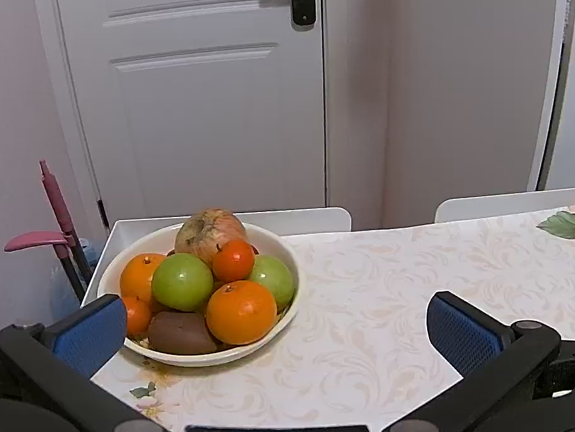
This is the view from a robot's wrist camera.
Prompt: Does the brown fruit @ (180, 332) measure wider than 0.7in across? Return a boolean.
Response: true

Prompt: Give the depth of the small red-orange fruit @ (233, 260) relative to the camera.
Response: 15.3in

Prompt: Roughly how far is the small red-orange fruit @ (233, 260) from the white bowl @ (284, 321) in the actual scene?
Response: 2.6in

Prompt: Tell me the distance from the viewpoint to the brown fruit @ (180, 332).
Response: 14.5in

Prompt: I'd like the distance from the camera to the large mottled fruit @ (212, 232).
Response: 16.5in

